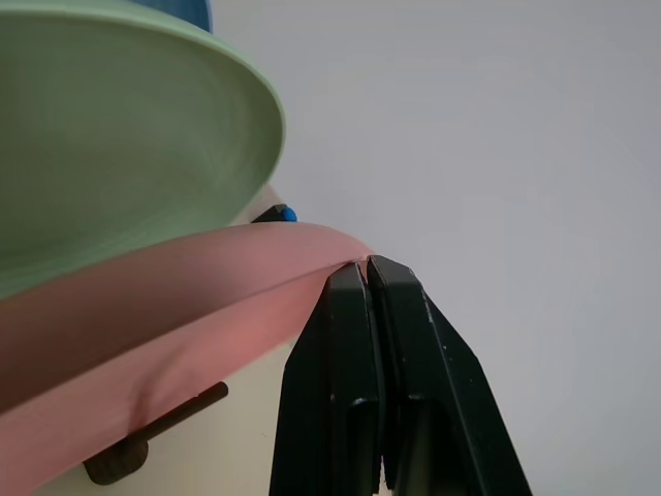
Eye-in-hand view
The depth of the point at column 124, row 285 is 2.9 inches.
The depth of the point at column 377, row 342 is 2.8 inches.
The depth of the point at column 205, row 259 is 3.2 inches.
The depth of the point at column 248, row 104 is 5.8 inches.
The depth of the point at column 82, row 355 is 2.6 inches.
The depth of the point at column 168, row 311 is 2.8 inches.
